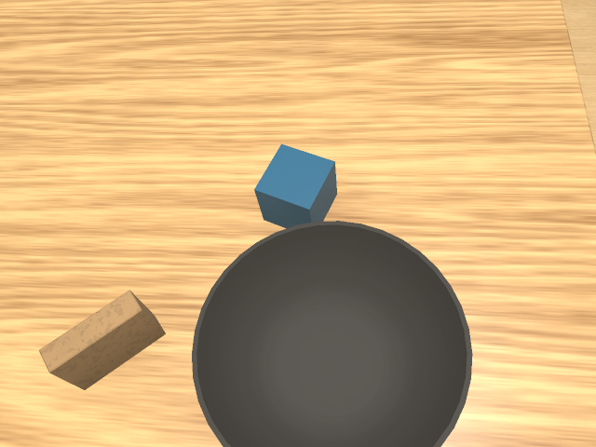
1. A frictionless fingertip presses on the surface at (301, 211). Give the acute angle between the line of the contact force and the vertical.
89 deg
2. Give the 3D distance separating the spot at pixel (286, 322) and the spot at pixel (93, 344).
0.12 metres
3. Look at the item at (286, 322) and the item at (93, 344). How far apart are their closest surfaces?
0.04 metres
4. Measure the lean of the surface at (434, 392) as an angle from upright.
37 deg
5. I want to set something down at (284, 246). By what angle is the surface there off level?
67 deg
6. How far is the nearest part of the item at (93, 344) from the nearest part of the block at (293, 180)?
0.11 metres
